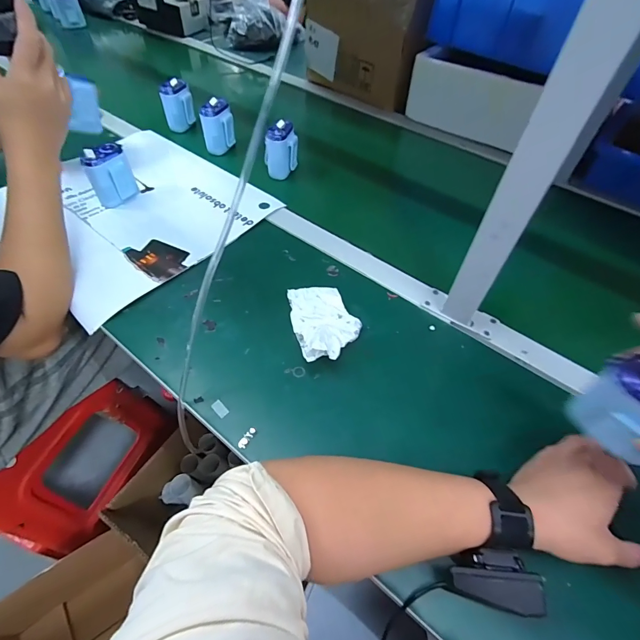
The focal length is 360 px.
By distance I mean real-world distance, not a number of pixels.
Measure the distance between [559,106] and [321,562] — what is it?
397 mm

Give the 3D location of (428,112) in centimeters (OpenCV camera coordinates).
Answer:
(23.7, -45.3, 79.4)

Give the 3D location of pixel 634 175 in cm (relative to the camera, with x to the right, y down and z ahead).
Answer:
(54.1, -24.9, 62.5)

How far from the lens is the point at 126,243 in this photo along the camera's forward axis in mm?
561

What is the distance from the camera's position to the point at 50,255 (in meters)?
0.465

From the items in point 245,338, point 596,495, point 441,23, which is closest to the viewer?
point 596,495

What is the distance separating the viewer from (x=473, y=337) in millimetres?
474

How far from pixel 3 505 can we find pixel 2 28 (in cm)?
71.3

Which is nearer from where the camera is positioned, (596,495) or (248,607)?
(248,607)

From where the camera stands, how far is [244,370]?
0.439 meters

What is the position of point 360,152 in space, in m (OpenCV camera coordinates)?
(0.108, -0.442, 0.962)

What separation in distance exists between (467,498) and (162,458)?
73.1 cm

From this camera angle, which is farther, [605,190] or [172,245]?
[605,190]

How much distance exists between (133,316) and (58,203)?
17.7 centimetres

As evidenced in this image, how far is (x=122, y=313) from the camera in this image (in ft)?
1.582

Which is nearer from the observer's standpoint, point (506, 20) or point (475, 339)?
point (475, 339)

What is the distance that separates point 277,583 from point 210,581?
0.043 m

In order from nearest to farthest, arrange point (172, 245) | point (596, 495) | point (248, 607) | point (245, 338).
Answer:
point (248, 607) → point (596, 495) → point (245, 338) → point (172, 245)

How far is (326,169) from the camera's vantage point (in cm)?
81.4

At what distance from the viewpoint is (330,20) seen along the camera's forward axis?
2.680 feet

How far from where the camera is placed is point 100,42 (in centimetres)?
132.4

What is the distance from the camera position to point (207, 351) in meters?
0.450

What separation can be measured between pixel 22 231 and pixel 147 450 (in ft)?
2.115
